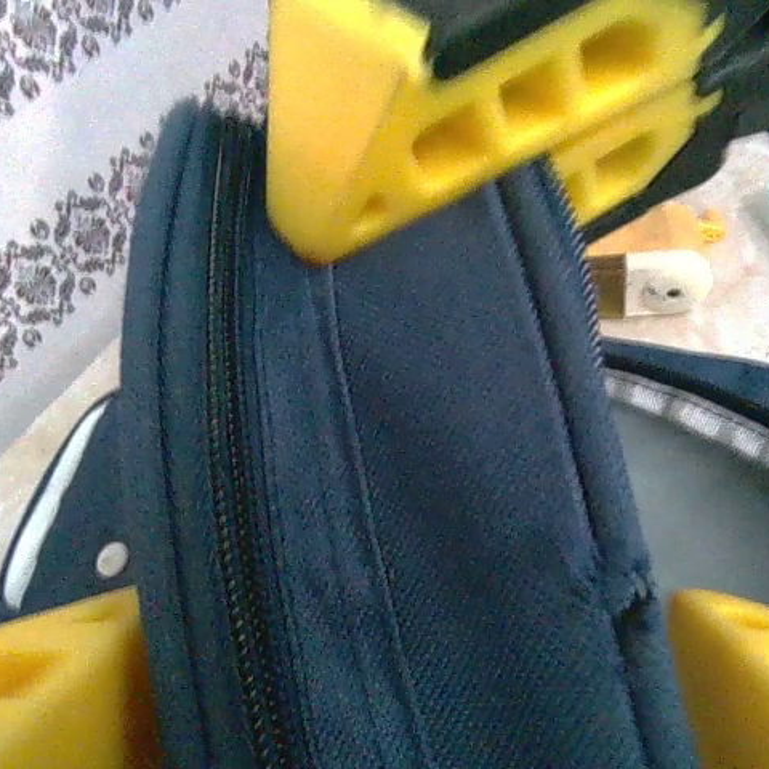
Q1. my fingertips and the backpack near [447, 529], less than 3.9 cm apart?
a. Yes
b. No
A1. a

